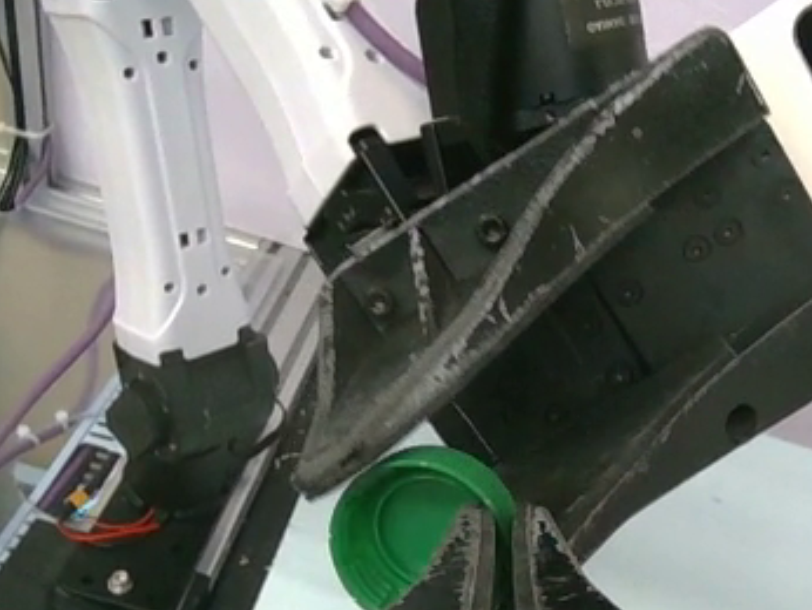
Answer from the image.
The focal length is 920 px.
### Quick one: lateral offset from the jaws to the green cap in millimeters? Tell me briefly.
My estimate is 18 mm left.

### How far is the green cap from where the picture was taken in millimeters? Tell me briefly.
Looks like 154 mm.

